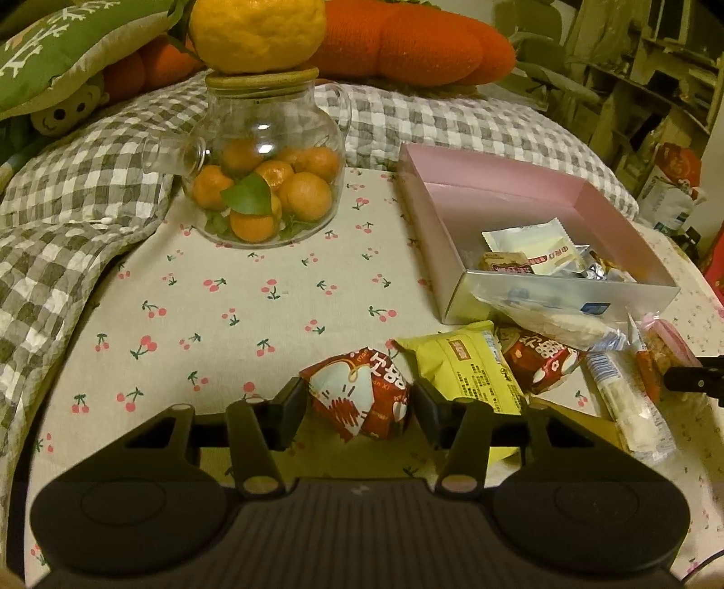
Need depth of the surface at 79,198 from the camera.
A: 8 inches
B: 13 inches
A
Report the depth value at the surface at 275,437.
A: 4 inches
B: 2 inches
A
Out of the surface at 611,199 and the surface at 453,281, which is closer in?
A: the surface at 611,199
B: the surface at 453,281
B
depth of the surface at 148,398
6 inches
Range to the surface at 633,378?
A: 14 inches
B: 2 inches
C: 7 inches
D: 3 inches
C
